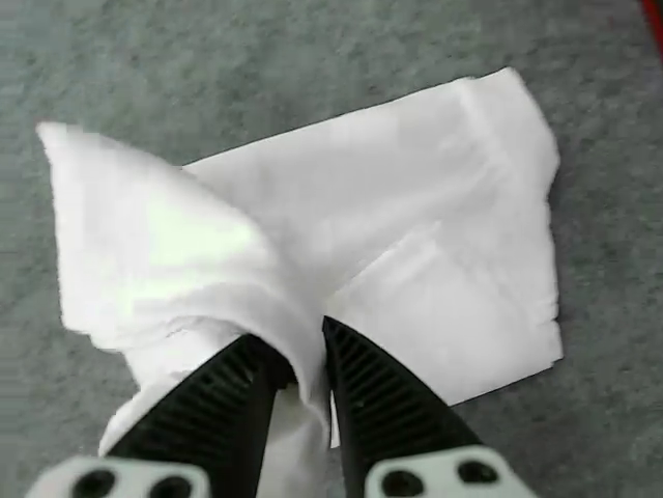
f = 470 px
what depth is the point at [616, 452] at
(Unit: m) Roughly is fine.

Roughly 0.22 m from the viewpoint.

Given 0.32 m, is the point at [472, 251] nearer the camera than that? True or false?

True.

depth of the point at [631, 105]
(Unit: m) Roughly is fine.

Roughly 0.22 m from the viewpoint.

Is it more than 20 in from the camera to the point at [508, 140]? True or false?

False.

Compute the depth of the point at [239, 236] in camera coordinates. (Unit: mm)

Somewhere near 144 mm.

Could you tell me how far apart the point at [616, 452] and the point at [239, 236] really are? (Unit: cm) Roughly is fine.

Close to 20 cm.

